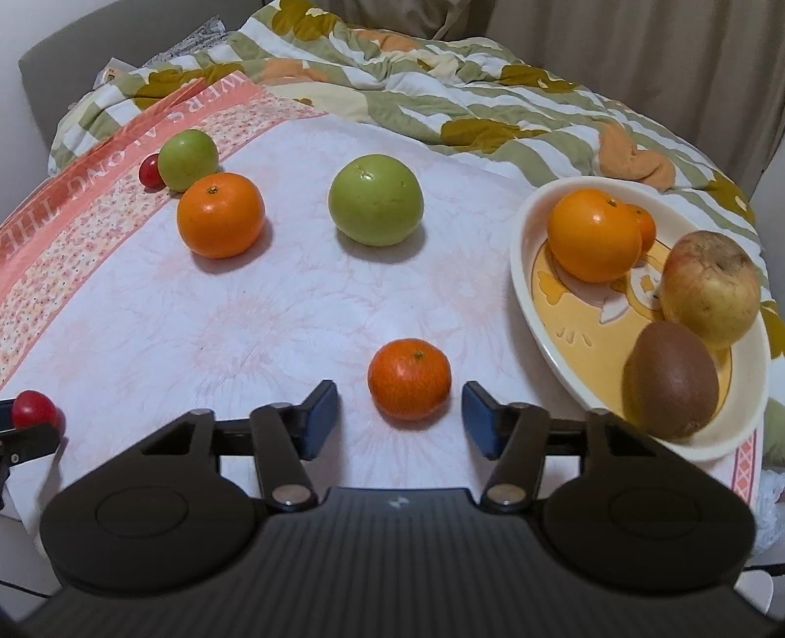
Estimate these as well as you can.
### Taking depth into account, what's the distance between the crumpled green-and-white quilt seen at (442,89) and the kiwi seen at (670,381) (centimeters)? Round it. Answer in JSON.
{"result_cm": 81}

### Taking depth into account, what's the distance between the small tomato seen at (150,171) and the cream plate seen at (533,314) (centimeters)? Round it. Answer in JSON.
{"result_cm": 32}

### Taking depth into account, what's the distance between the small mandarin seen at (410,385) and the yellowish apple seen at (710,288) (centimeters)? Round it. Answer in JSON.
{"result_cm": 17}

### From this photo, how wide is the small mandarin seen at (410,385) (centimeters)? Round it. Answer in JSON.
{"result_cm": 4}

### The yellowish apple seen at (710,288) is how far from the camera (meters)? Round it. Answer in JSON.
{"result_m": 0.14}

